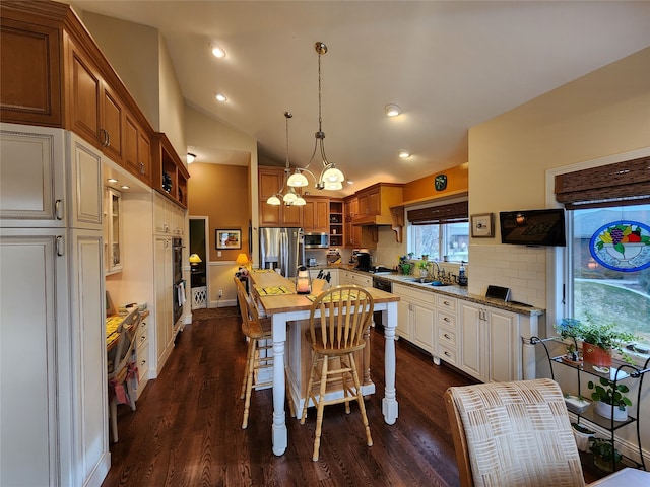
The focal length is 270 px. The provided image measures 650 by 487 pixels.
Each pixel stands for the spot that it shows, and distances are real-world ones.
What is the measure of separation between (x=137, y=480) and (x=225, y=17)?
3592 millimetres

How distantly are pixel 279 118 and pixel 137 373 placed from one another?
3.57 metres

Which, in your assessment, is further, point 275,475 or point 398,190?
point 398,190

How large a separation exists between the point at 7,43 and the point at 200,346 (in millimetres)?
3518

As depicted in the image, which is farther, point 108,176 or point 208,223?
point 208,223

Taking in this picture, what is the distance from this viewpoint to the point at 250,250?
222 inches

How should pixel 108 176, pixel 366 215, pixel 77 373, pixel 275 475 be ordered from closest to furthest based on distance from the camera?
1. pixel 77 373
2. pixel 275 475
3. pixel 108 176
4. pixel 366 215

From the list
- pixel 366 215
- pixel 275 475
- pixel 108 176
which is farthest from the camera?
pixel 366 215

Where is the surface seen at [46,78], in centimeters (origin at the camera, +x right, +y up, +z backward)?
(-134, 79, -132)

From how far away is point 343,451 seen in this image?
1886mm

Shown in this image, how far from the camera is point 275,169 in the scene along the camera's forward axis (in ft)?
17.9

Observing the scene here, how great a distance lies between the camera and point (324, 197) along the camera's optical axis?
19.9 feet

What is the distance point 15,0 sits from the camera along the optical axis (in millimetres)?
1250

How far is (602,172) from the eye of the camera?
1876mm

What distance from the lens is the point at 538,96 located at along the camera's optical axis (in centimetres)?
226

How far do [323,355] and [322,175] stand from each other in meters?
1.42

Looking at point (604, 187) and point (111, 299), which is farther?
point (111, 299)

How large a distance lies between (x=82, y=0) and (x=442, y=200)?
4351 mm

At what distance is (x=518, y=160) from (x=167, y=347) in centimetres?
431

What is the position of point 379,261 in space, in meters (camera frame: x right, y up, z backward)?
(1.08, -0.35, -5.46)

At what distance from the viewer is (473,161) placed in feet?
9.58

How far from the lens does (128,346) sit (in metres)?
2.05

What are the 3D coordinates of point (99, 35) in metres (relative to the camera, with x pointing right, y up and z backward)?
(-2.21, 2.05, -2.68)
